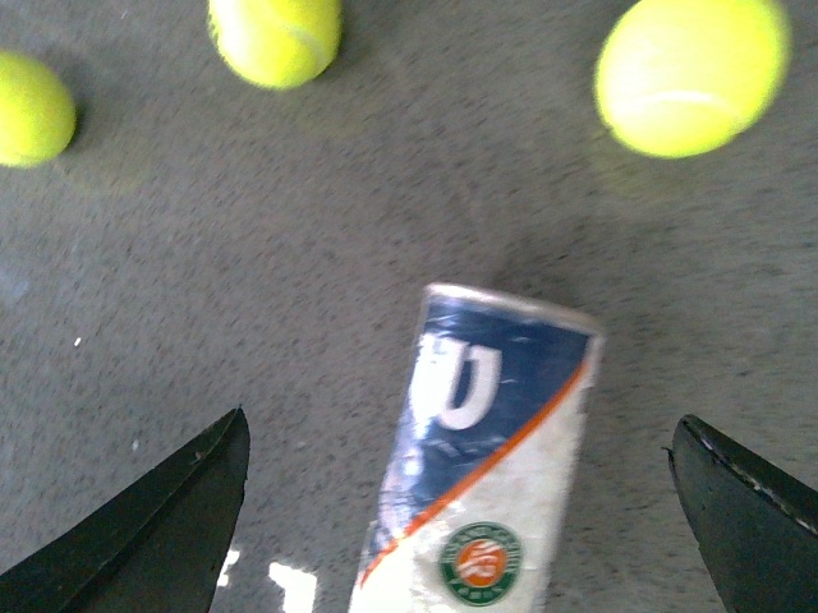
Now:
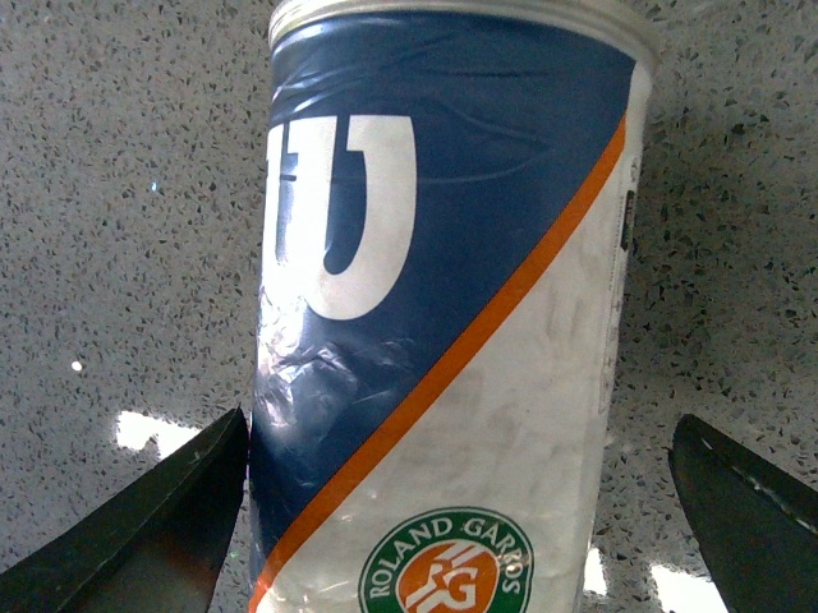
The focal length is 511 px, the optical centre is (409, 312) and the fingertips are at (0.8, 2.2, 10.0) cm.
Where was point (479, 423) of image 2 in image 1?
[507, 484]
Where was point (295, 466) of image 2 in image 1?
[421, 490]
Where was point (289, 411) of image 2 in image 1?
[421, 465]
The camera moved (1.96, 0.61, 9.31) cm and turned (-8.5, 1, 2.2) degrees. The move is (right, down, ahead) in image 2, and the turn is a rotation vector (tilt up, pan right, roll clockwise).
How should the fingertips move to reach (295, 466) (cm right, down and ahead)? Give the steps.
Same point in image 1: (421, 490)
Lens distortion: small
Without the rotation = (421, 490) rotated by (8.5, -1, -2.2) degrees = (417, 408)
Disparity in x = 417 − 295 = 122 px
Pixels from centre = 417 − 409 = 8 px
Depth = (focal length × move right − pixels from centre × move ahead) ÷ disparity = (511 × 1.96 − 8 × 9.31) ÷ 122 = (1001.56 − 74.48) ÷ 122 = 927.08 ÷ 122 = 7.6 cm
Right of the camera = (x − centre x) × depth ÷ focal length = (295 − 409) × 7.6 ÷ 511 = -1.7 cm
Down from the camera = (y − centre y) × depth ÷ focal length = (466 − 312) × 7.6 ÷ 511 = 2.3 cm
Offset = (right, down, depth) − fingertips = (-1.7, 2.3, 7.6) − (0.8, 2.2, 10.0) = (-2.5, 0.1, -2.4) cm
Is that point where the fingertips would close? maybe
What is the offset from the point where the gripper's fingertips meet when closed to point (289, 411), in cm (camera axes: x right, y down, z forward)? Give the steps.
Same point in image 1: (421, 465)
Lens distortion: small
Without the rotation = (421, 465) rotated by (8.5, -1, -2.2) degrees = (416, 385)
Disparity in x = 416 − 289 = 127 px
Pixels from centre = 416 − 409 = 7 px
Depth = (focal length × move right − pixels from centre × move ahead) ÷ disparity = (511 × 1.96 − 7 × 9.31) ÷ 127 = (1001.56 − 65.17) ÷ 127 = 936.39 ÷ 127 = 7.4 cm
Right of the camera = (x − centre x) × depth ÷ focal length = (289 − 409) × 7.4 ÷ 511 = -1.7 cm
Down from the camera = (y − centre y) × depth ÷ focal length = (411 − 312) × 7.4 ÷ 511 = 1.4 cm
Offset = (right, down, depth) − fingertips = (-1.7, 1.4, 7.4) − (0.8, 2.2, 10.0) = (-2.5, -0.8, -2.6) cm
Is that point where the fingertips would close? no
